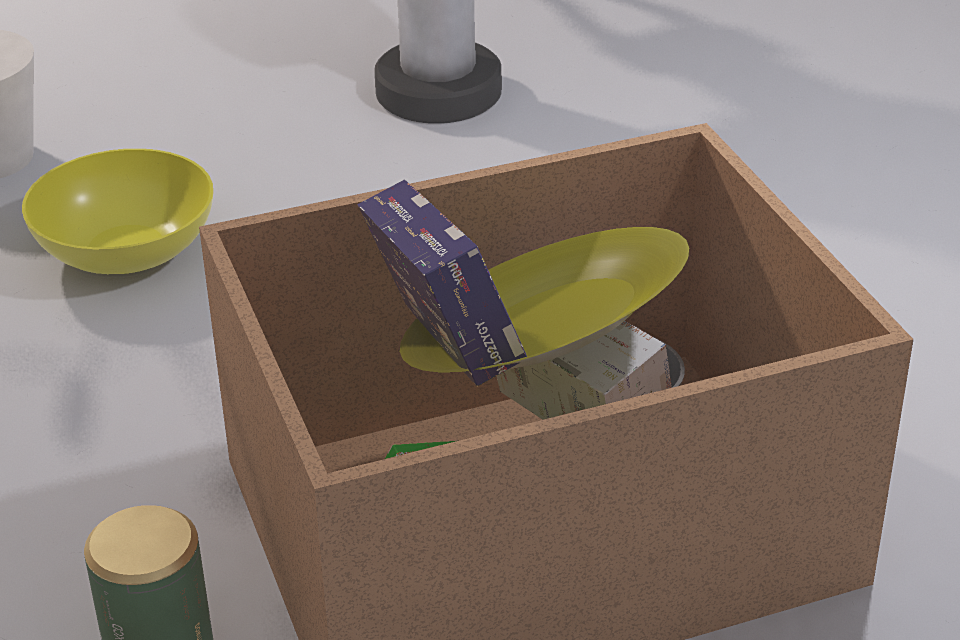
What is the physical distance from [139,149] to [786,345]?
2.250 ft

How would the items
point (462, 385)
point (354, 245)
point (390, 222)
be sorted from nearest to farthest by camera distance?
point (390, 222) < point (354, 245) < point (462, 385)

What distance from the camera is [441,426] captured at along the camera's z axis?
1403 mm

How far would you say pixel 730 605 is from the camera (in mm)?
1213

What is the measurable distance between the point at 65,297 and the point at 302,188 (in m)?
0.266

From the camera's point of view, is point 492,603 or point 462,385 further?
point 462,385

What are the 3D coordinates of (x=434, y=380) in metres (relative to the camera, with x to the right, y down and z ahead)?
(-0.036, 0.048, 1.390)

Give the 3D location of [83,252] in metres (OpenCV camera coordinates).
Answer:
(-0.345, -0.059, 1.525)

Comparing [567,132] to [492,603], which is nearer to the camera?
[492,603]

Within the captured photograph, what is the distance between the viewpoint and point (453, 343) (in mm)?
1132

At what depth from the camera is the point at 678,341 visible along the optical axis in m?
1.460

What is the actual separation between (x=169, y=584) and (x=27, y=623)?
6.61 inches

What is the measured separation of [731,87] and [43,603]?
0.947m

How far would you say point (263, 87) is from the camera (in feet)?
6.133

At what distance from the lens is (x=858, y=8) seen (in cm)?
200.1

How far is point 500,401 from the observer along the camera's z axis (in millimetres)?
1428

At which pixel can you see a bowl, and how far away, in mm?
(119,209), 1658 mm

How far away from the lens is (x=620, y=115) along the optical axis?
1.810m
